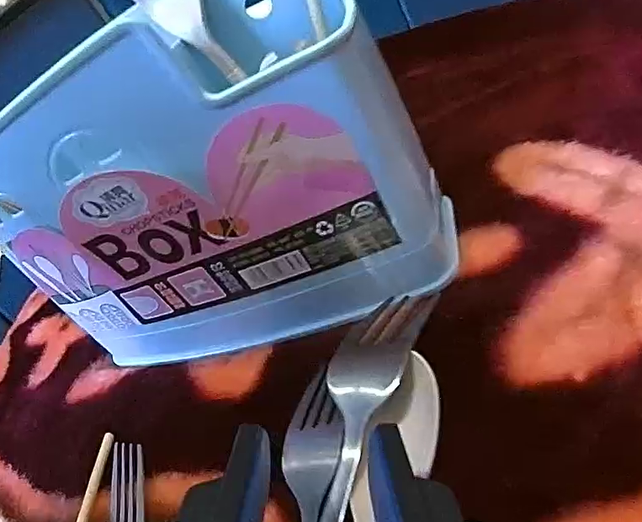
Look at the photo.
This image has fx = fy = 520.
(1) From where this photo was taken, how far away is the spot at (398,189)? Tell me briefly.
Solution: Looking through the camera, the spot at (398,189) is about 17.3 cm away.
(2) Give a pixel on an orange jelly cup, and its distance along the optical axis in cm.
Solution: No orange jelly cup in view, so I can't say.
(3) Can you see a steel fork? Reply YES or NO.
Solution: YES
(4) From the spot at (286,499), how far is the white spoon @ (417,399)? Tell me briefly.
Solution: The 3D distance between the spot at (286,499) and the white spoon @ (417,399) comes to 5.4 cm.
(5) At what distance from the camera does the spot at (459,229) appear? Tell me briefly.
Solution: From the lens, the spot at (459,229) is about 21.1 cm away.
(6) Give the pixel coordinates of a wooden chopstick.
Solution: (89,495)
